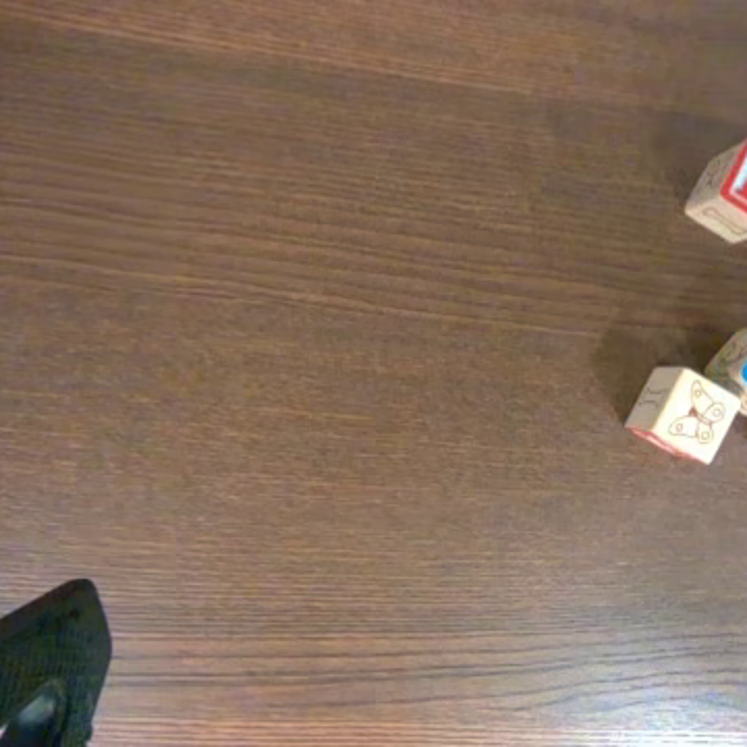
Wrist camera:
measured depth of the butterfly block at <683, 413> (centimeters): 28
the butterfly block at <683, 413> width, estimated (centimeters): 4
